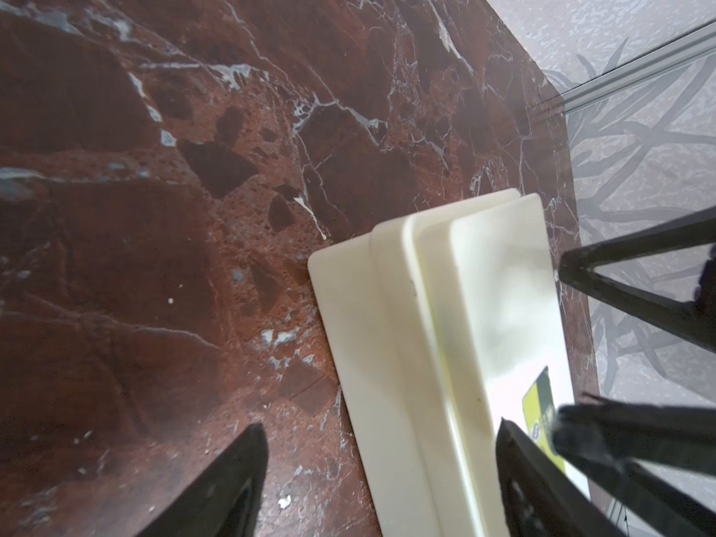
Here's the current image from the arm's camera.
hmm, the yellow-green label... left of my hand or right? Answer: right
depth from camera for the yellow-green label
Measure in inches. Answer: 4.9 inches
